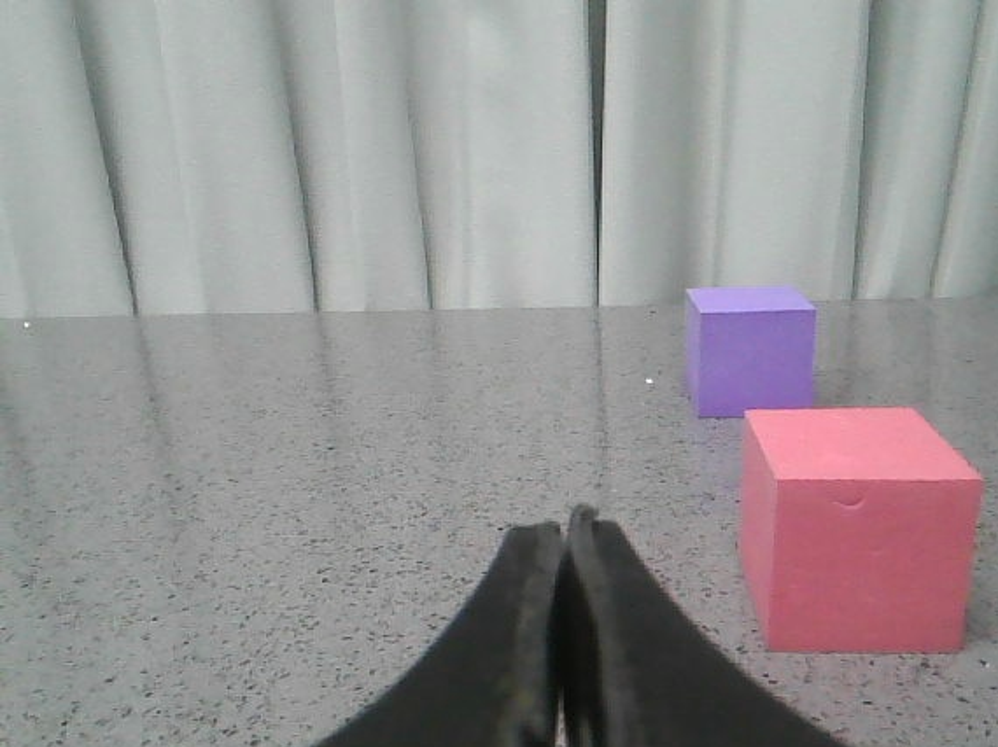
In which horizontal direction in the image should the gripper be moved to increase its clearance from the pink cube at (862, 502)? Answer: left
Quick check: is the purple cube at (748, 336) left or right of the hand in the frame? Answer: right
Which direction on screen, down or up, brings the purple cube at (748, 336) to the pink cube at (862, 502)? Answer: down
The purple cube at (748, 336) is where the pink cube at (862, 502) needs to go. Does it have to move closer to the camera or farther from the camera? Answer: farther
